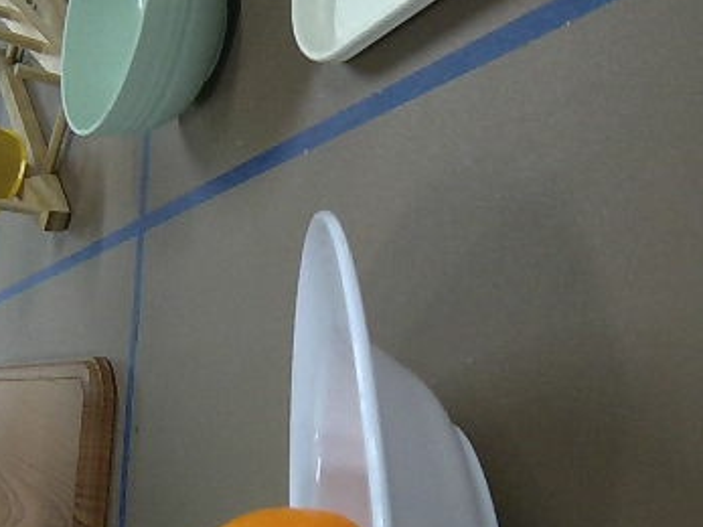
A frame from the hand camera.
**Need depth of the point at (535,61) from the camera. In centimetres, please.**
29.5

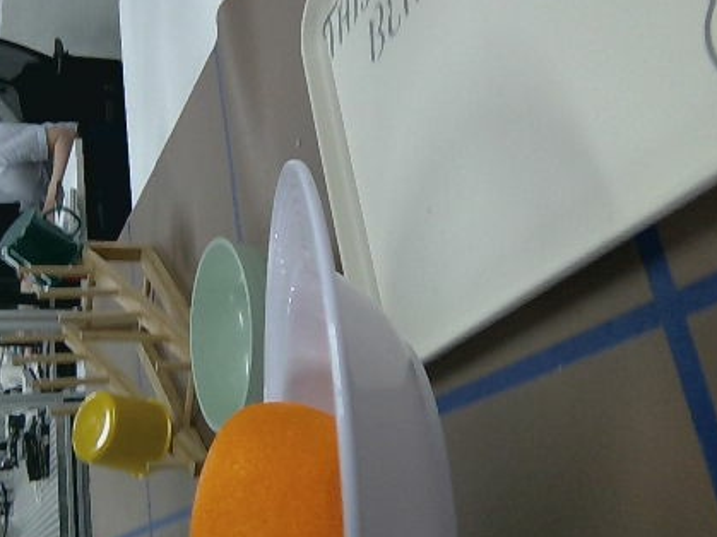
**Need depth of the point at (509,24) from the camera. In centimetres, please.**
36.6

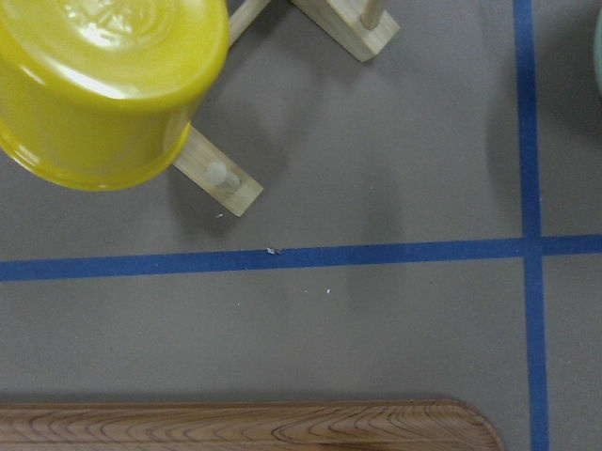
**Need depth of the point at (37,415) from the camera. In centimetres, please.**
20.7

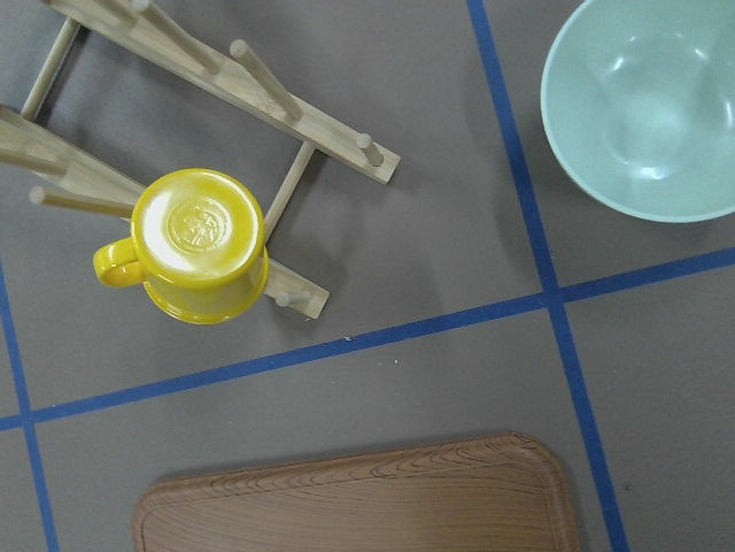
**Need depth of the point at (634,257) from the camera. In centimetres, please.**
32.9

